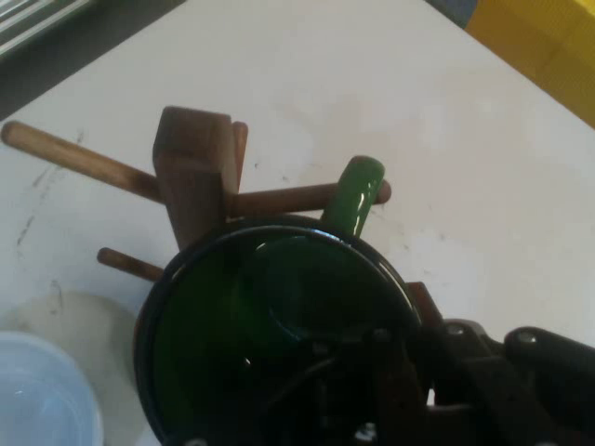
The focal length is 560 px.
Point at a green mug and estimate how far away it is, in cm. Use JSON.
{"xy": [265, 285], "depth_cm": 21.3}
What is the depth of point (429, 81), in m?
0.562
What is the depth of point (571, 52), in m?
0.799
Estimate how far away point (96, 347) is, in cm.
43.4
